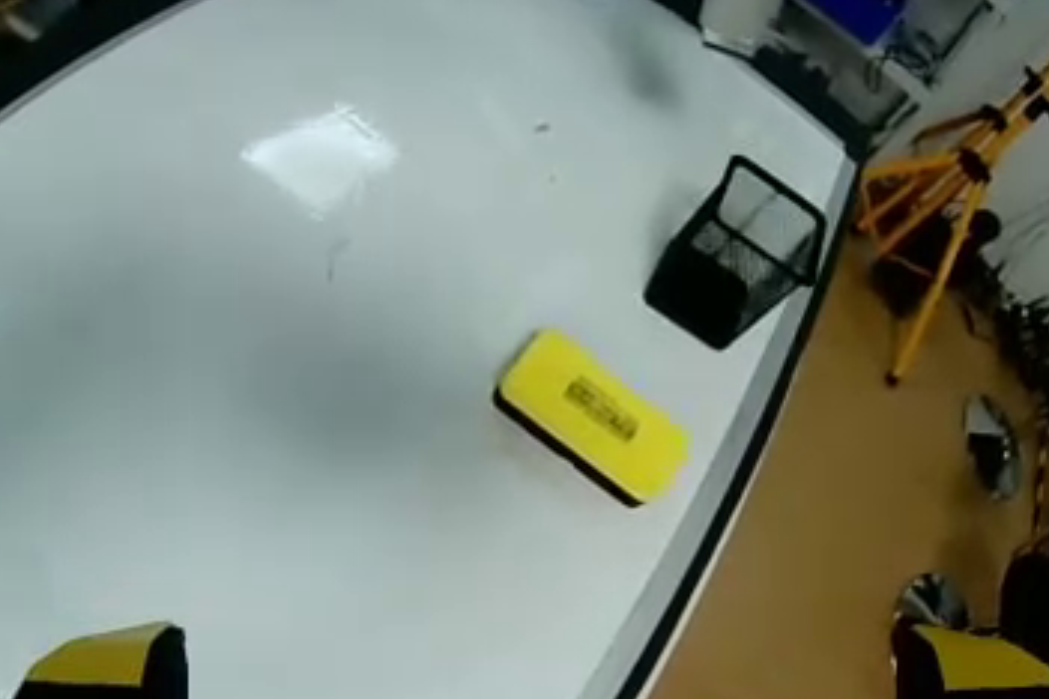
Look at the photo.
To grasp the yellow eraser at pixel x=557, y=389, the gripper must open about 5.2 cm.
The actual length of the yellow eraser at pixel x=557, y=389 is close to 11.3 cm.
